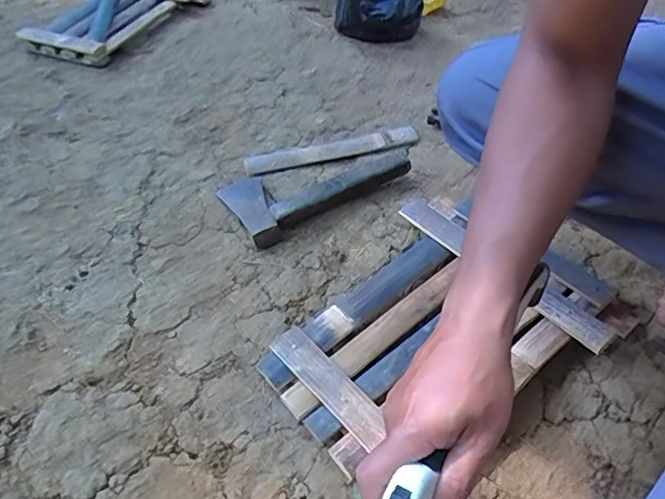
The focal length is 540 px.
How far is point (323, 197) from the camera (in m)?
0.758
